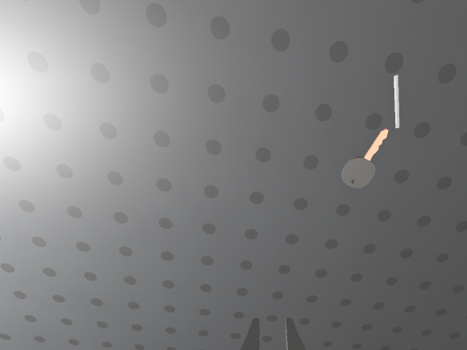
**Question:** Tell me whether the jaws would still fall short of the key at (362,165) once pushed 6 cm along their axis.
**Answer:** yes

**Question:** Which way is the driver bit at (396,101) from the fingertips, left or right, and how far in centimeters?
**Answer:** right 9.5 cm

**Question:** Where does the surface at (130,47) sit relative to the end effector, in its frame, along all three axes in centimeters?
**Answer:** left 9.6 cm; up 11.0 cm; forward 13.9 cm

**Question:** What's the horizontal offset of the key at (362,165) from the tool tip in this view in centimeters?
**Answer:** right 7.8 cm

**Question:** How far sideways must you move the gripper to be aligned with the surface at (76,231) in centimeters?
**Answer:** left 18.9 cm

**Question:** how far forward must the claw go to be level with the driver bit at (396,101)
I need it in centimeters.
**Answer:** 13.8 cm

**Question:** Tell me the sideways distance I'd have to cover to line up with the surface at (277,230). I need it in centimeters.
**Answer:** right 0.6 cm

